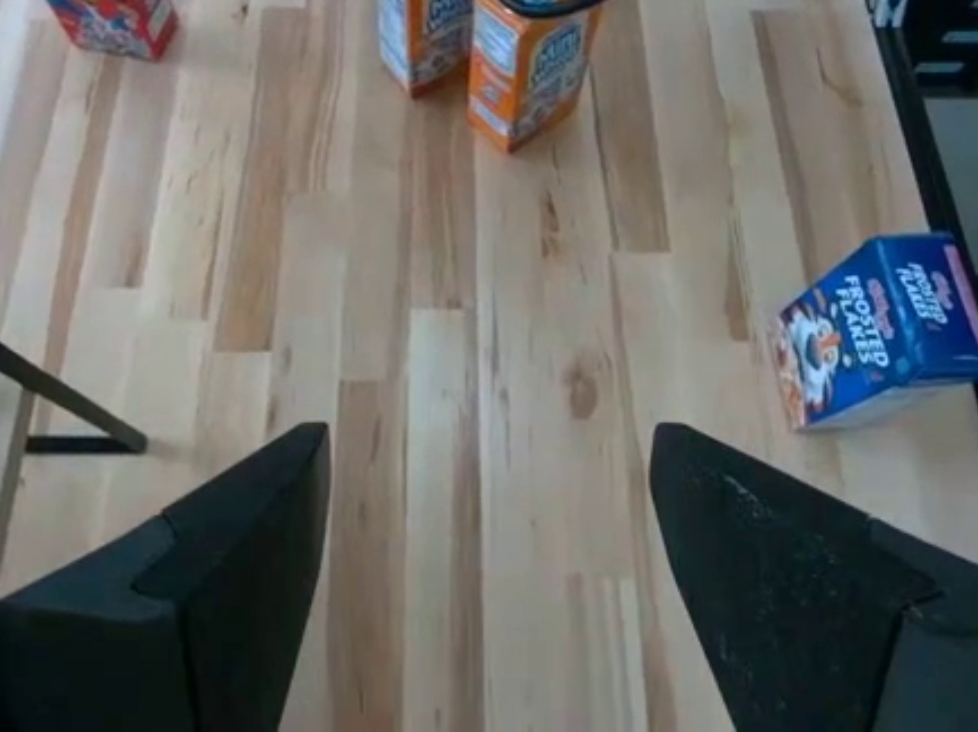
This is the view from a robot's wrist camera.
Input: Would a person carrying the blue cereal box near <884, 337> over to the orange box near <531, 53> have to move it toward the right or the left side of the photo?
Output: Left.
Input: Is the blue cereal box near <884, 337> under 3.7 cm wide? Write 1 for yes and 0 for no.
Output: 0
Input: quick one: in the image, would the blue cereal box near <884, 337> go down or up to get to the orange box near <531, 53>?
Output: Up.
